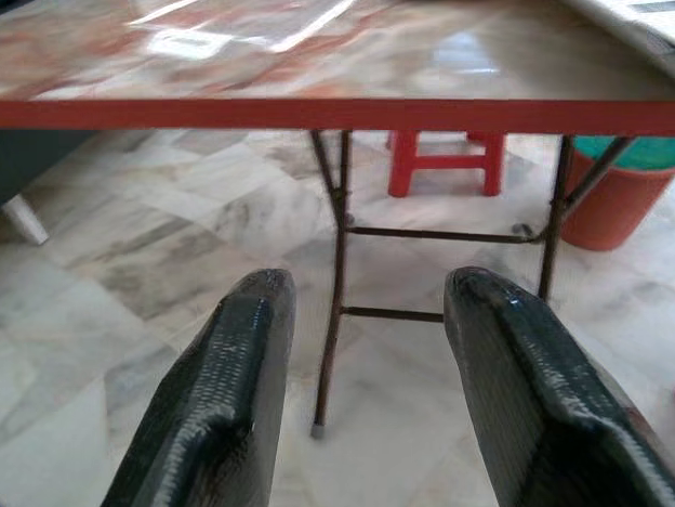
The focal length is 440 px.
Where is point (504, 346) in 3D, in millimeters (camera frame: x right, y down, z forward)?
(27, 15, 69)

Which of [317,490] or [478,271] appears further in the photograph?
[317,490]

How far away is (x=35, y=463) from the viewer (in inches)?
32.93

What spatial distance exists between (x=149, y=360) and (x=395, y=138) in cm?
84.9

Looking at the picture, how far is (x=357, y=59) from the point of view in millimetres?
252

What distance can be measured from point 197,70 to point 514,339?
24.8 cm

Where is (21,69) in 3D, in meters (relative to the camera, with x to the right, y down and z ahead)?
(-0.206, -0.119, 0.282)

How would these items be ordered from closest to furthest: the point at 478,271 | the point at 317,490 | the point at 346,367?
the point at 478,271
the point at 317,490
the point at 346,367

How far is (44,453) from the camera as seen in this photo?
2.778 feet

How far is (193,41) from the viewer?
293mm

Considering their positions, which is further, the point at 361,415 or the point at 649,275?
the point at 649,275

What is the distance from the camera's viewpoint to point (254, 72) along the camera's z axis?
24.5 centimetres

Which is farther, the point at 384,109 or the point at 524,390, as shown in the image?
the point at 384,109

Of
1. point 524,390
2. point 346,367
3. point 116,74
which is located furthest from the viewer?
point 346,367

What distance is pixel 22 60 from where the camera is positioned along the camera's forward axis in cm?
29.6

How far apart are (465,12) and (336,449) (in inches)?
29.41

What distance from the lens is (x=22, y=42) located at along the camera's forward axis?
1.084ft

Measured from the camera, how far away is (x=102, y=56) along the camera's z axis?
0.950ft

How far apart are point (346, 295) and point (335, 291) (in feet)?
0.732

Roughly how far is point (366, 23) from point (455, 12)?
0.063 m

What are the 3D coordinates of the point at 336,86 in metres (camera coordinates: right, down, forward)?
(0.000, -0.088, 0.227)

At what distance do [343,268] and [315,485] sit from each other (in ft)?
1.291

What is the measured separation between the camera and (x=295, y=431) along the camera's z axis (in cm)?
84.0
